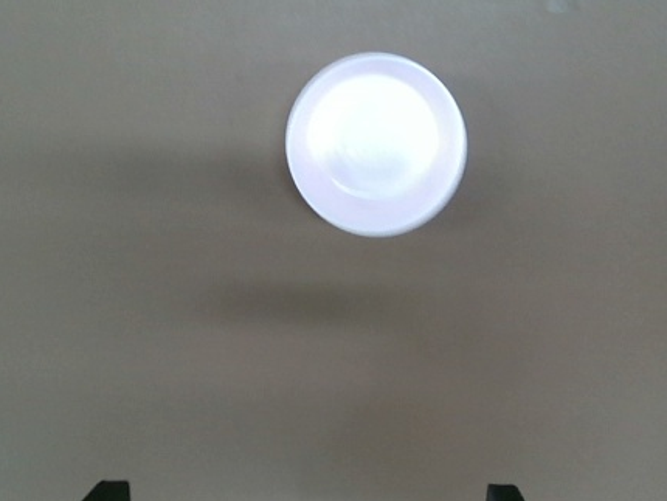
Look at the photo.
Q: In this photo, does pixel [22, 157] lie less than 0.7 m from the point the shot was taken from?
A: yes
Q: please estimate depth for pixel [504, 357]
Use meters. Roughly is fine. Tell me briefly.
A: Pixel [504, 357] lies at roughly 0.50 m from the camera.
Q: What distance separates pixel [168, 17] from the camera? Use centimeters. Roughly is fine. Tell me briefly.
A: In camera coordinates, pixel [168, 17] has a depth of 42 cm.
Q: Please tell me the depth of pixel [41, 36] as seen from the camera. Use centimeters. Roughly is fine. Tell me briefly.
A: The depth of pixel [41, 36] is 42 cm.
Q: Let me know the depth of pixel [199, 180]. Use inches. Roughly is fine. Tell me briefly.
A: The camera sees pixel [199, 180] at a depth of 18 in.
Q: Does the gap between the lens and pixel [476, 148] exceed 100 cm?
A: no
